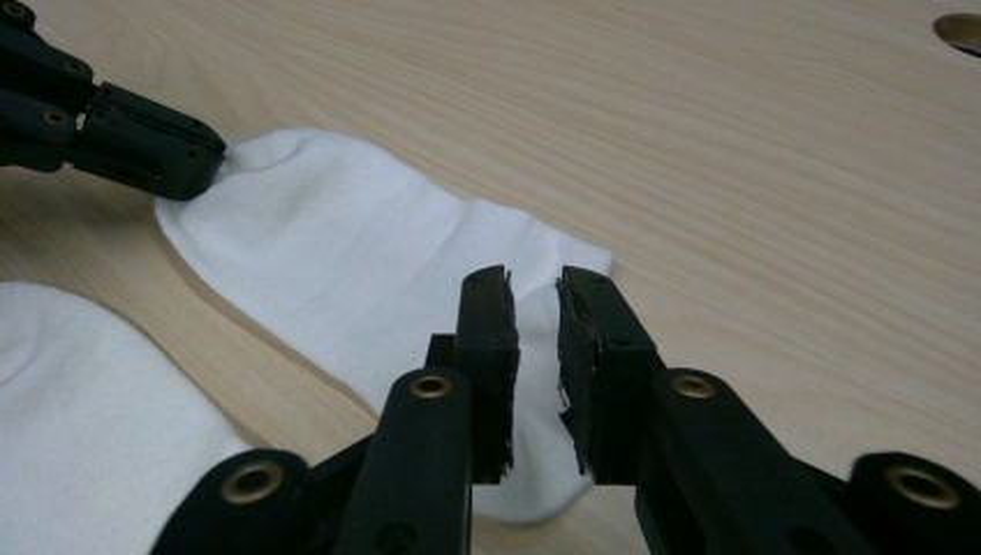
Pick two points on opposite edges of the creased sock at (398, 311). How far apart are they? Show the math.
Actual span ≈ 7.9 cm
Edge pixels: (340, 380), (490, 204)
Span in pixels = √((490 − 340)² + (380 − 204)²) = 231 px
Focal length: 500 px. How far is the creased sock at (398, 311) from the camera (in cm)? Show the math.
Distance = focal length × actual span / span in pixels = 500 × 7.9 / 231 = 17.1 cm
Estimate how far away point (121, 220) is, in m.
0.187
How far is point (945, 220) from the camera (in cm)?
18.7
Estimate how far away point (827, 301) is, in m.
0.165
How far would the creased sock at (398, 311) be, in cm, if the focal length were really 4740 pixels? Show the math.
Distance = focal length × actual span / span in pixels = 4740 × 7.9 / 231 = 162.1 cm
